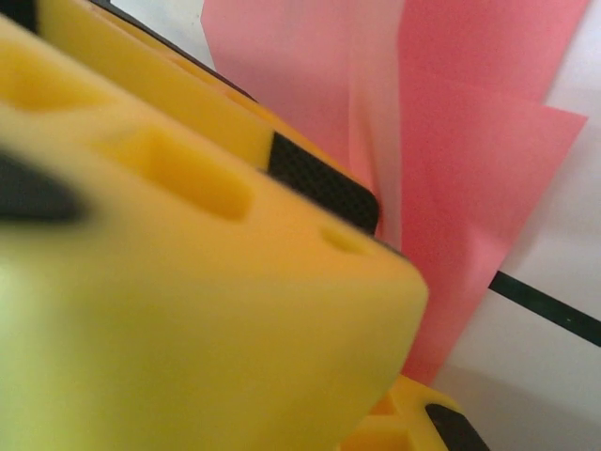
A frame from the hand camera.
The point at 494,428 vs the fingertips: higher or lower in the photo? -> lower
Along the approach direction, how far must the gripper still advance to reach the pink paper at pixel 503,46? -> ~0.8 cm
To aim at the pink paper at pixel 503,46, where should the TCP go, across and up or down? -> right: 3.5 cm / up: 7.2 cm
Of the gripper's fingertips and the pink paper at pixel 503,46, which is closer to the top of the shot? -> the pink paper at pixel 503,46
